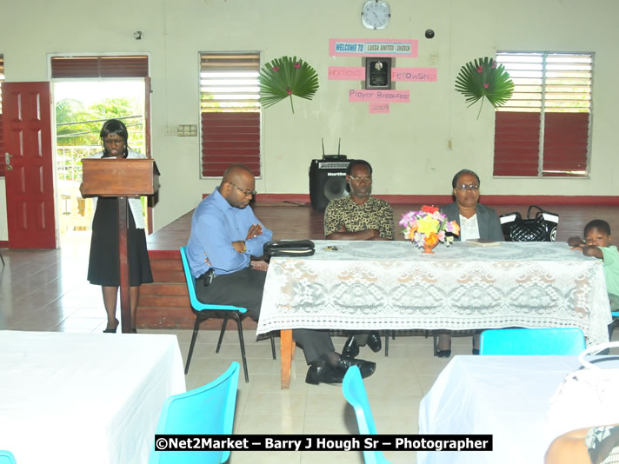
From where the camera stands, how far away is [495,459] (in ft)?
5.30

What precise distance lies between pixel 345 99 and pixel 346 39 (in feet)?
2.62

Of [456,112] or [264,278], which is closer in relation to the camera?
[264,278]

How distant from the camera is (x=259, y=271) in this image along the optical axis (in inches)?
158

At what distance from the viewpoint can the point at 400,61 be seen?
8.49m

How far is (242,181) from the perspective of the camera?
149 inches

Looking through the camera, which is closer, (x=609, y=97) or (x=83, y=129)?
(x=609, y=97)

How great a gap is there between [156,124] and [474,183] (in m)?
5.64

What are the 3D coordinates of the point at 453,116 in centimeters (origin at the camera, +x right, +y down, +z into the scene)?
(200, -160, 861)

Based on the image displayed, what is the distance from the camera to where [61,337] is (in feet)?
7.61

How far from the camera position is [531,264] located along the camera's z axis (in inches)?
139

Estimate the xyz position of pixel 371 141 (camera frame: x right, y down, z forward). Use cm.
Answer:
(87, -127, 867)

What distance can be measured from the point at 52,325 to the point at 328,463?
3.06 metres

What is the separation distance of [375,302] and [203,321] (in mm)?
1920

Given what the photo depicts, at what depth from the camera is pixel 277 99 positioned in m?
8.56

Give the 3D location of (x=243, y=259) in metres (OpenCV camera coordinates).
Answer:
(-0.41, 0.17, 3.87)

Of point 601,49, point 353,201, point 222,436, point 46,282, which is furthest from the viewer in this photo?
point 601,49

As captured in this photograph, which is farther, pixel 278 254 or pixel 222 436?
pixel 278 254

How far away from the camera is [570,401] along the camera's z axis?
4.67ft

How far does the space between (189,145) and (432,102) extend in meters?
3.44

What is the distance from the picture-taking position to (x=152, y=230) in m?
8.90

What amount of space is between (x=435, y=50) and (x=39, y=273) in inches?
228

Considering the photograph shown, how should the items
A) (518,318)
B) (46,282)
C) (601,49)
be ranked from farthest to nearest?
(601,49) → (46,282) → (518,318)
